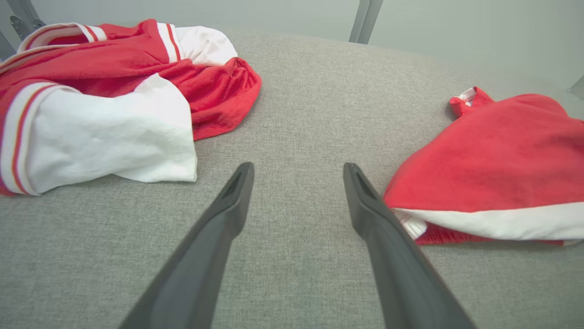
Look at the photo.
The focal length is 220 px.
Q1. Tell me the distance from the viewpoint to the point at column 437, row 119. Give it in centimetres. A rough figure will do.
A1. 27 centimetres

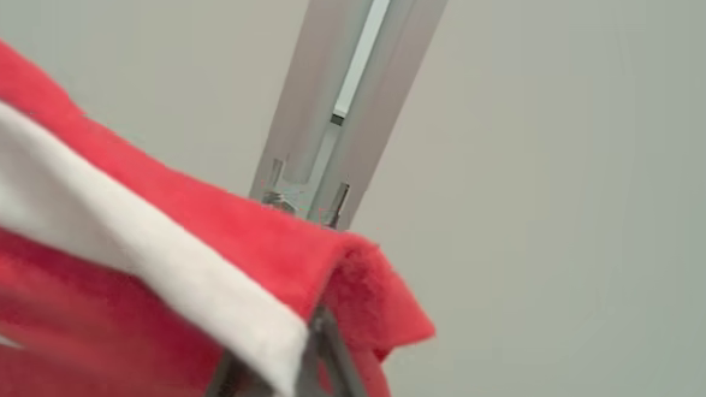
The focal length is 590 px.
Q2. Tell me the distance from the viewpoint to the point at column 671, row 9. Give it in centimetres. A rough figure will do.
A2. 37 centimetres

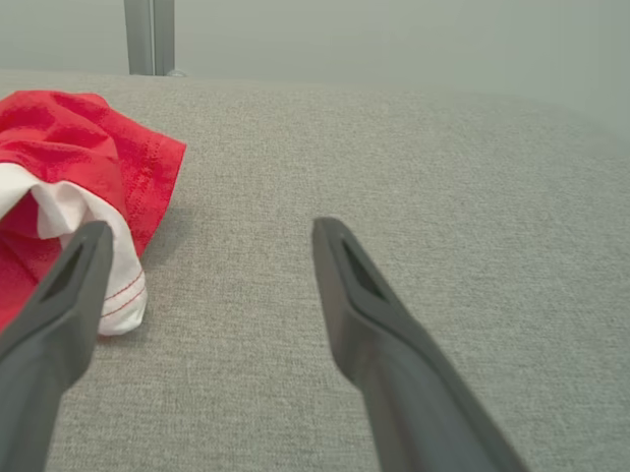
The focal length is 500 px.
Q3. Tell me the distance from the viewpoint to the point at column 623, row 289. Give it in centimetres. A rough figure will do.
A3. 29 centimetres

